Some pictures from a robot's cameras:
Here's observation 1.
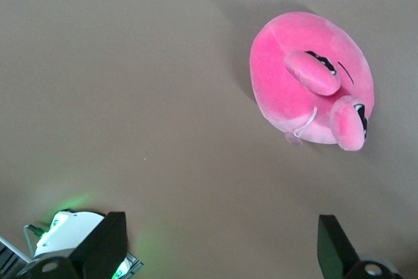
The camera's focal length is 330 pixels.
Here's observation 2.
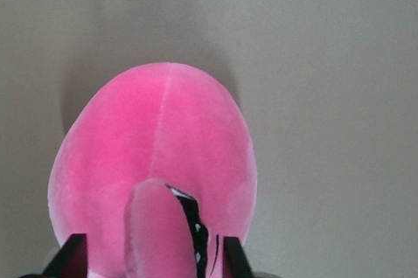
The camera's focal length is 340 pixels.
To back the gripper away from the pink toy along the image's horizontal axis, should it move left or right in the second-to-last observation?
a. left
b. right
a. left
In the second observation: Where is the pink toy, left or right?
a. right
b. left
b. left
